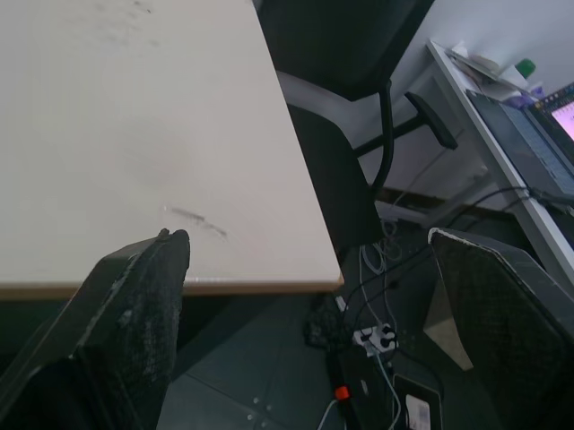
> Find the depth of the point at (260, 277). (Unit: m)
about 0.24m
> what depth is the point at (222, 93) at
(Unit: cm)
about 34cm
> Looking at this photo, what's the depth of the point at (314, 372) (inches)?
about 43in
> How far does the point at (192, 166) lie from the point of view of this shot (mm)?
about 260mm
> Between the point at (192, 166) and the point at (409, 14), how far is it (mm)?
about 821mm
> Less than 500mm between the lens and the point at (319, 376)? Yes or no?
no
